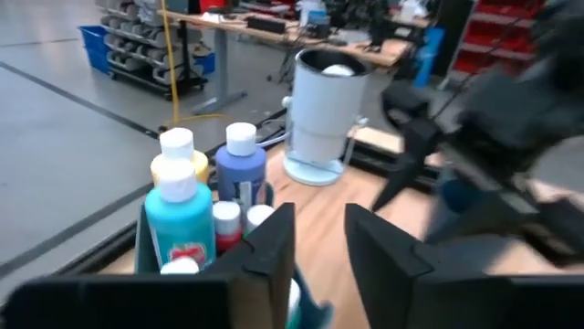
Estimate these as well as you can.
| object width the teal bottle near column 179, row 200 (meters) | 0.047 |
| grip width for the white cap near column 240, row 131 (meters) | 0.027 |
| max dimension of the teal bottle near column 179, row 200 (meters) | 0.075 |
| real distance the white cap near column 240, row 131 to the teal bottle near column 179, row 200 (meters) | 0.089 |
| closest to lens, the white cap near column 240, row 131 or the teal bottle near column 179, row 200 | teal bottle |
